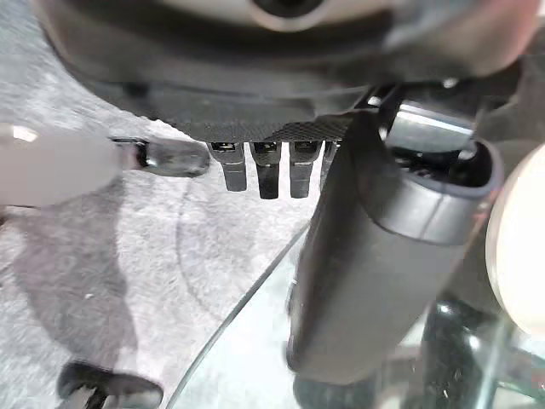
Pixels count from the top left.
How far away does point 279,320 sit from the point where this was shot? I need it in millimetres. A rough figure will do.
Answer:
207 mm.
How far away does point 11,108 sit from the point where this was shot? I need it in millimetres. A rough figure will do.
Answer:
452 mm.
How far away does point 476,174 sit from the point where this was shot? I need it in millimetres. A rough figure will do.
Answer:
52 mm.
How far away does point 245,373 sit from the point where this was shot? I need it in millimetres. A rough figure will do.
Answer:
206 mm.
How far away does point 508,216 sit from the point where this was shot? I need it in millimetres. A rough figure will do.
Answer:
210 mm.
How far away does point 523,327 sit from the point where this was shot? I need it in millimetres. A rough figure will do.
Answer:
228 mm.
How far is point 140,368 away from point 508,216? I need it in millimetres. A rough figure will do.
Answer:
692 mm.
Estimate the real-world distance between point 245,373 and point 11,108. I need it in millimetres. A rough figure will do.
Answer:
604 mm.
